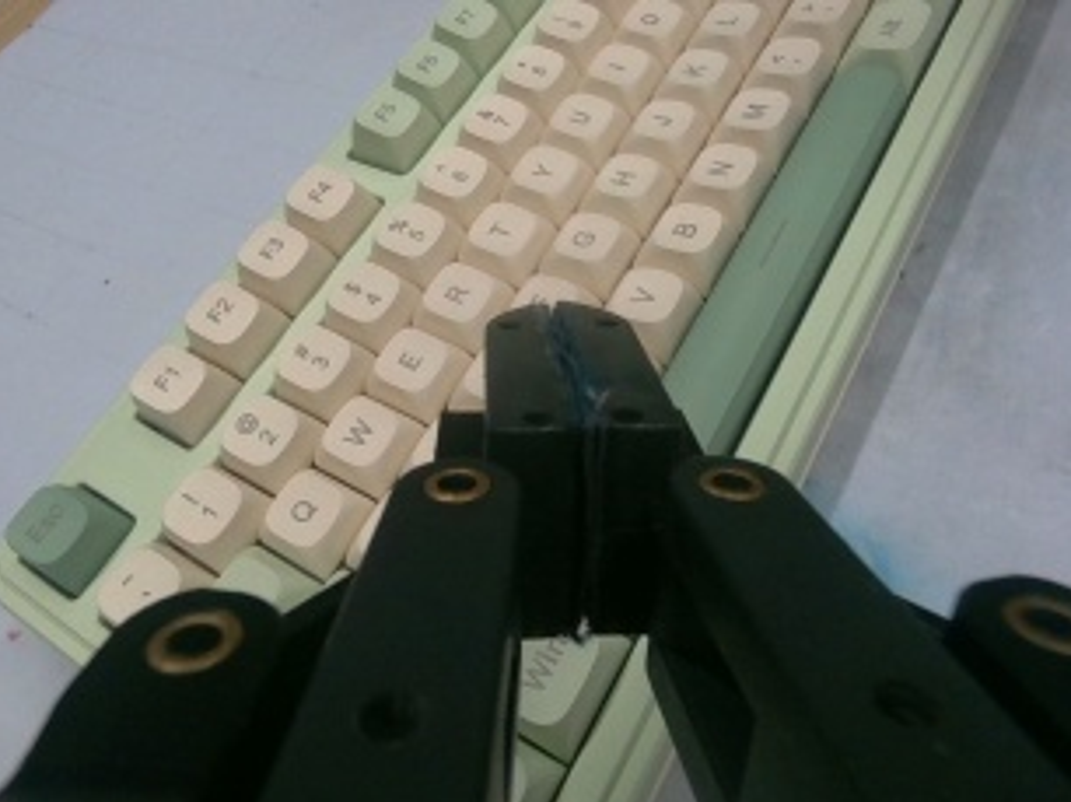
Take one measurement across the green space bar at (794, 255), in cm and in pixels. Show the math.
Actual size: about 1.7 cm
Opposite edges: (748, 231), (823, 270)
Apparent size = sqrt((823 - 748)^2 + (270 - 231)^2) = 85 px
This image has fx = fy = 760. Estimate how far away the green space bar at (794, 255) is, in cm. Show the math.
Depth = focal length * actual size / apparent size = 760 * 1.7 / 85 = 15.2 cm
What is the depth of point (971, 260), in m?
0.175
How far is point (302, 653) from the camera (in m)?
0.068
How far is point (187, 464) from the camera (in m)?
0.165
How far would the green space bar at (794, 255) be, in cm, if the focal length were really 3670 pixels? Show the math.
Depth = focal length * actual size / apparent size = 3670 * 1.7 / 85 = 73.4 cm
